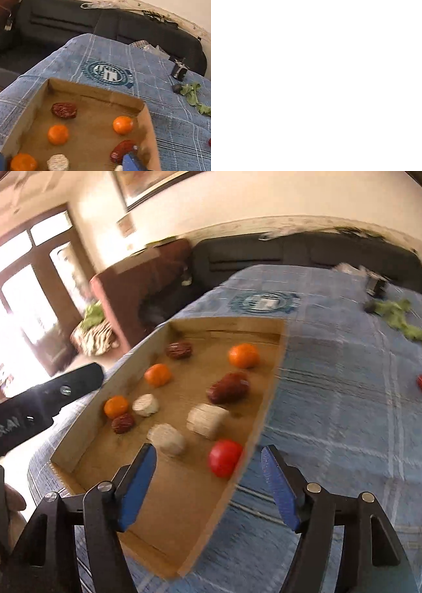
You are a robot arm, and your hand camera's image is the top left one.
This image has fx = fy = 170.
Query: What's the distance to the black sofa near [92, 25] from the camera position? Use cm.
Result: Looks like 136.7 centimeters.
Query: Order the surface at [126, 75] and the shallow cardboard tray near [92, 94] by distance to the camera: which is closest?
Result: The shallow cardboard tray near [92, 94], it seems.
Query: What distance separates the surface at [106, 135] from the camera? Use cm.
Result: 27.4 centimeters, roughly.
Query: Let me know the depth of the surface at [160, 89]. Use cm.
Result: 49.3 centimeters from the camera.
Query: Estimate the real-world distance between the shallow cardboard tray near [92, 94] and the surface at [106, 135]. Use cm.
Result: It comes to 8.9 centimeters.
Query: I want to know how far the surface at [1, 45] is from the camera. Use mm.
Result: Approximately 1149 millimeters.
